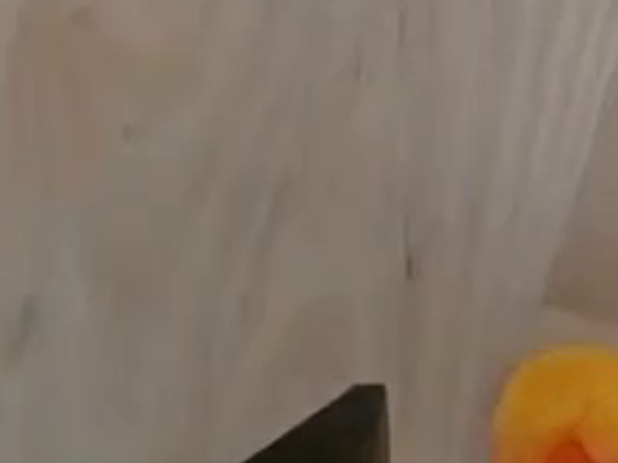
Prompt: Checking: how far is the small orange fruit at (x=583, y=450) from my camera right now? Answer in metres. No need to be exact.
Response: 0.12 meters

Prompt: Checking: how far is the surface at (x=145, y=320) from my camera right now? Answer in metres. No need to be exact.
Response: 0.15 meters

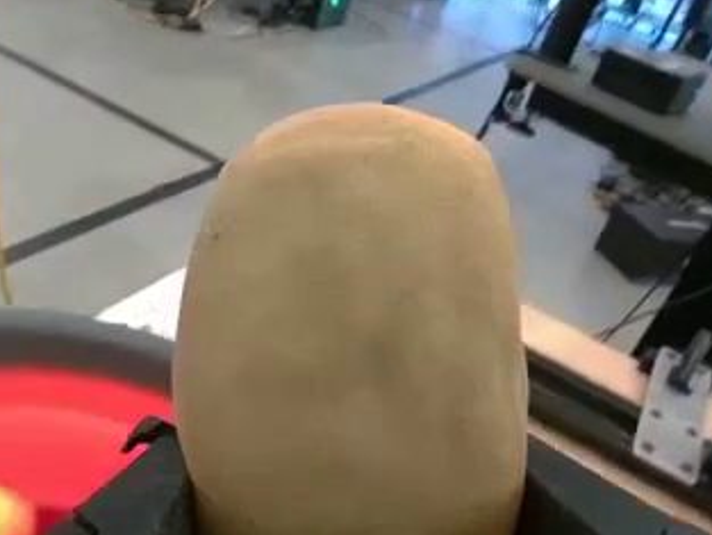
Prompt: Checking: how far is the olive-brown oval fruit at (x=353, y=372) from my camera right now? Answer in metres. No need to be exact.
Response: 0.09 meters

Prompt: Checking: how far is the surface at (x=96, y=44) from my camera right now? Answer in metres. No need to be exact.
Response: 3.61 meters

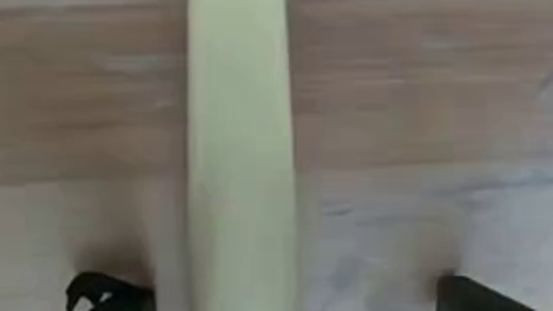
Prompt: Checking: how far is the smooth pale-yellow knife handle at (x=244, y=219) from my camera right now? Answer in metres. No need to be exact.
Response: 0.09 meters

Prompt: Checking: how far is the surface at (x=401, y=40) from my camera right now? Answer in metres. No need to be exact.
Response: 0.08 meters

